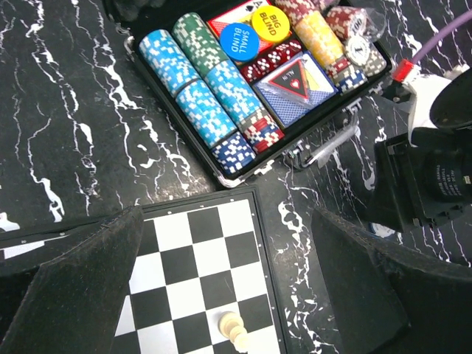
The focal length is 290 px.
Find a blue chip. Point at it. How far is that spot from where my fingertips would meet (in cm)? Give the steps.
Where the fingertips would meet: at (226, 214), depth ≈ 14.9 cm
Blue chip: at (238, 37), depth ≈ 35.1 cm
Ahead = object depth − fingertip depth = 35.1 − 14.9 = 20.2 cm
Right of the fingertips ≈ 1.2 cm
Down from the fingertips ≈ -19.2 cm
Distance = √(ahead² + right² + down²) = √(20.2² + 1.2² + (-19.2)²) = 27.9 cm
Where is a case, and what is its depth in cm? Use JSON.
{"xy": [153, 18], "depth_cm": 32.3}
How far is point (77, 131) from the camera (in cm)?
32.8
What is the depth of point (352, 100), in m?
0.365
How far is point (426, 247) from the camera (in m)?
0.397
